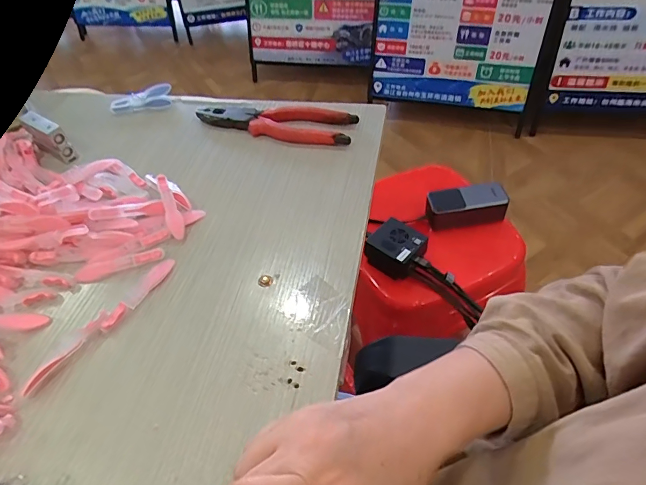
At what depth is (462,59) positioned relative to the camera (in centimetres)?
166.2

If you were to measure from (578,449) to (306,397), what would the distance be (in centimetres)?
16.2

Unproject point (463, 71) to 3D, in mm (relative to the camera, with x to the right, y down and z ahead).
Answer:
(548, -668, 1674)

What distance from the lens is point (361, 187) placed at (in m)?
0.42

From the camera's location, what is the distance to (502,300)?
0.33m

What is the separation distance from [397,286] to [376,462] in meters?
0.46

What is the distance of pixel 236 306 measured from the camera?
0.35 metres

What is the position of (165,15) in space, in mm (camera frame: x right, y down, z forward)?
(-889, -1284, 2427)

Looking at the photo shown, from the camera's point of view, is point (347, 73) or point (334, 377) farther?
point (347, 73)

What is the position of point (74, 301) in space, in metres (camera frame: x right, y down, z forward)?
(-0.209, 0.050, 0.362)

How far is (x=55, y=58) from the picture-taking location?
232.7 cm

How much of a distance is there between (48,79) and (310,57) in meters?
1.42

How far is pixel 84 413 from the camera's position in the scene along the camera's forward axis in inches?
11.88

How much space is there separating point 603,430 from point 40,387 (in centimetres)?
36.4

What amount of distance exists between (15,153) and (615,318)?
0.60 meters

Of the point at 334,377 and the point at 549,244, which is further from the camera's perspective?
the point at 549,244

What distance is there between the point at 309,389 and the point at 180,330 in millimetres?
115

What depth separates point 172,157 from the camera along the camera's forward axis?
470 millimetres

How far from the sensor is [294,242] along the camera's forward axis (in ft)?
1.24

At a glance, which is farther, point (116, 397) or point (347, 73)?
point (347, 73)

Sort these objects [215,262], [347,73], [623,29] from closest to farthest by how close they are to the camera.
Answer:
[215,262] → [623,29] → [347,73]

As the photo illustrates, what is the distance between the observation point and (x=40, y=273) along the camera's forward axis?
14.79 inches

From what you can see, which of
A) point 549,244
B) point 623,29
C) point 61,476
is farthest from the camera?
point 623,29
